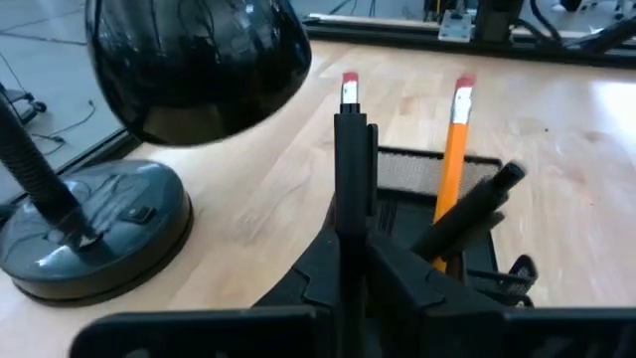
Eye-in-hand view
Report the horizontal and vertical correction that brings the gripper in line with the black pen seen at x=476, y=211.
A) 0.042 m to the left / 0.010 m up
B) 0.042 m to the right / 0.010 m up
B

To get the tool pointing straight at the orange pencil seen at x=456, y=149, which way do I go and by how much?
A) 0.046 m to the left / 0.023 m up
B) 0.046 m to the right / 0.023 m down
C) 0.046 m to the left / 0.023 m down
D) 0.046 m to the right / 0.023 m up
D

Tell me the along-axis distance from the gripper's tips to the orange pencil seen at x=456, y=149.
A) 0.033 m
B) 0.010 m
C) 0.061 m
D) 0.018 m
A

